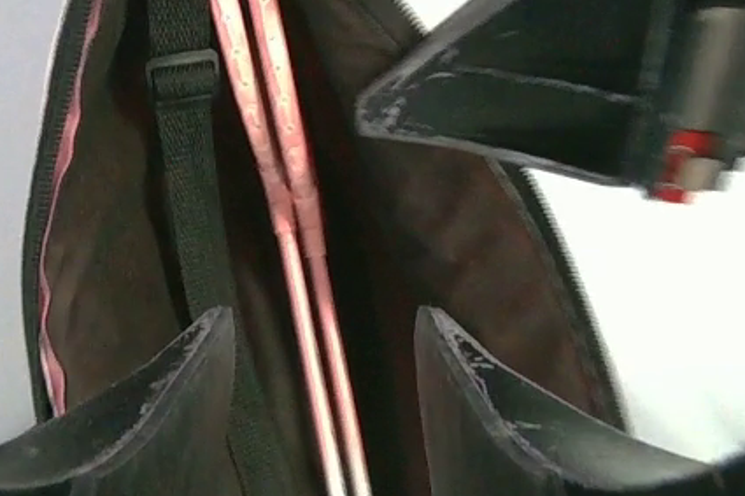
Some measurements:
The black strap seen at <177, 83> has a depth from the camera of 21.1 cm.
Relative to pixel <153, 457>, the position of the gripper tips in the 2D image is higher.
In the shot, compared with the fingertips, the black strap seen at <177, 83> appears higher.
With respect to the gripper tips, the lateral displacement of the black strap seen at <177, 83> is 4.5 cm to the left.
